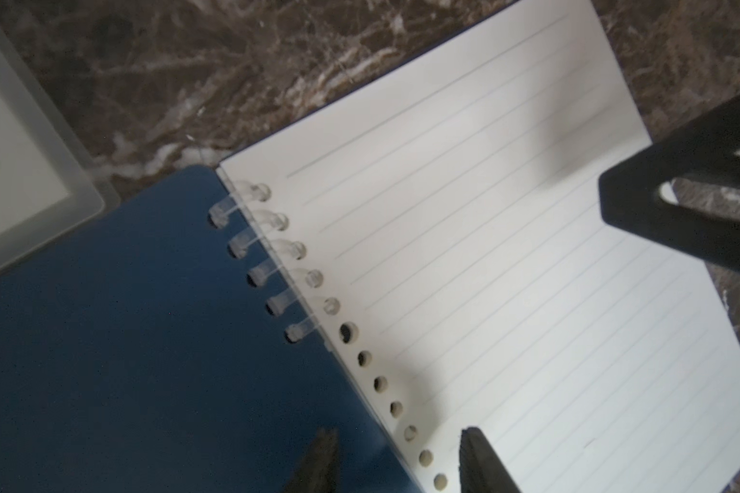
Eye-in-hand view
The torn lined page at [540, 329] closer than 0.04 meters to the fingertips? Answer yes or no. no
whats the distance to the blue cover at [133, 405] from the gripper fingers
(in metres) about 0.075 meters
